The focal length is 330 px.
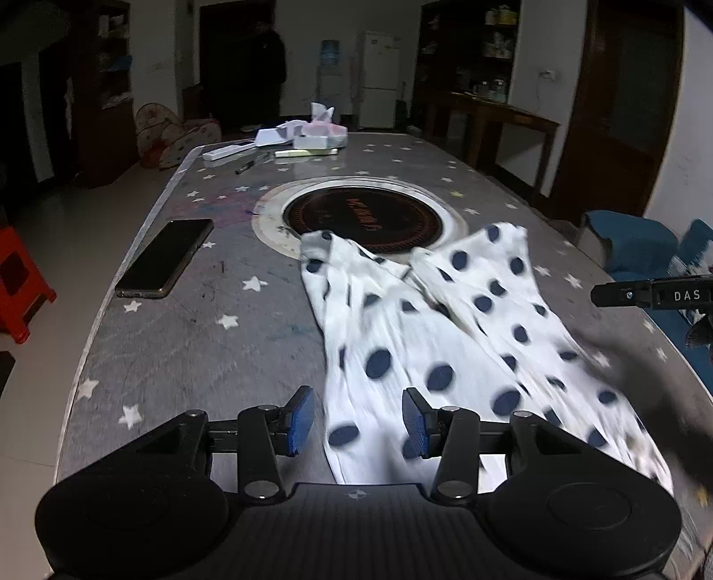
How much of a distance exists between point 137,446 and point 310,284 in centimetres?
25.9

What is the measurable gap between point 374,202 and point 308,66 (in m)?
4.53

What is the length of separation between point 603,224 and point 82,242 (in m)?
3.00

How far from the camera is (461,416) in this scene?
0.10 metres

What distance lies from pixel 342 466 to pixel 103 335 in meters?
0.27

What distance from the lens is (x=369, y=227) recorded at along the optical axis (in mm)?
449

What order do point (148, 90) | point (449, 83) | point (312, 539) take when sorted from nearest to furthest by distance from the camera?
point (312, 539), point (148, 90), point (449, 83)

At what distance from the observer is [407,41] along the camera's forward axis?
3456 mm

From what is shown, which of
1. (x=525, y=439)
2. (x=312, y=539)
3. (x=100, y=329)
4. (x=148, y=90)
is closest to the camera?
(x=312, y=539)

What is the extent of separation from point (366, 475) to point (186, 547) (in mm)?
164

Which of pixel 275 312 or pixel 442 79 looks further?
pixel 442 79

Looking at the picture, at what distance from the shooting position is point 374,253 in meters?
0.40

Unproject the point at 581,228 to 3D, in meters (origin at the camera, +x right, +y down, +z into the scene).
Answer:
(0.927, -0.356, 1.122)

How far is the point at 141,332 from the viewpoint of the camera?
0.27 m

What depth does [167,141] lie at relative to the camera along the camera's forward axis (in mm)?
2754

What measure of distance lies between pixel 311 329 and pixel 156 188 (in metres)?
2.88

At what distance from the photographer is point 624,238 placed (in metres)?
0.95

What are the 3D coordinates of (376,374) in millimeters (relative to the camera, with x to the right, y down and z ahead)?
(12, 41, 226)

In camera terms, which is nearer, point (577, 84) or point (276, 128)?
point (276, 128)

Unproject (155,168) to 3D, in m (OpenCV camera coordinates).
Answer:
(-2.134, -1.522, 2.750)

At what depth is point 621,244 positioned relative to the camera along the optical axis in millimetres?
945

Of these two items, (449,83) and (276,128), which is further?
(449,83)

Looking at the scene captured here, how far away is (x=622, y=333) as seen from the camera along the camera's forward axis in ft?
1.03
